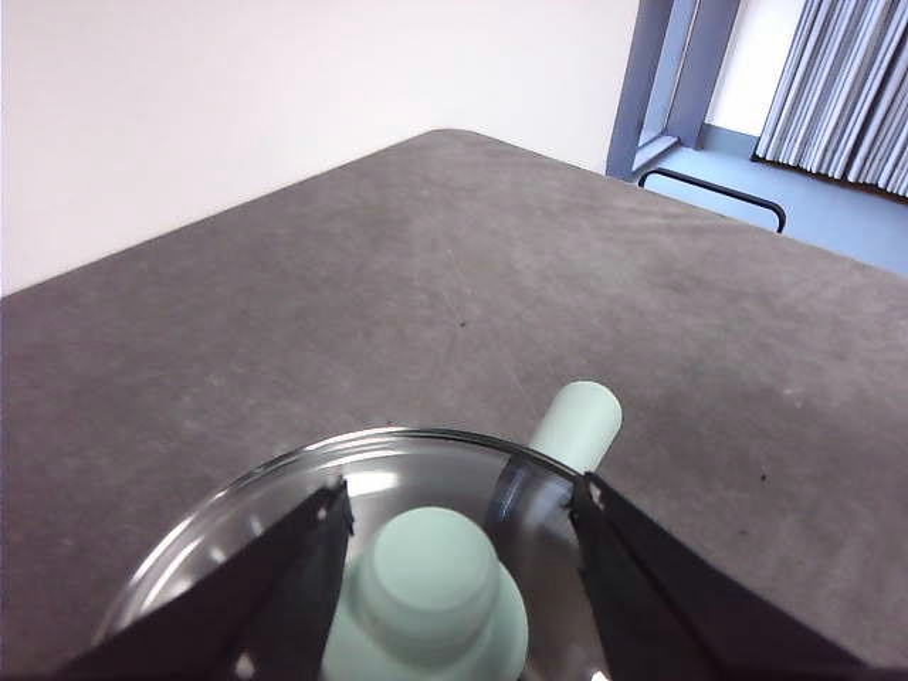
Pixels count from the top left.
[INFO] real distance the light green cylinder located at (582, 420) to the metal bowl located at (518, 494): 72 mm
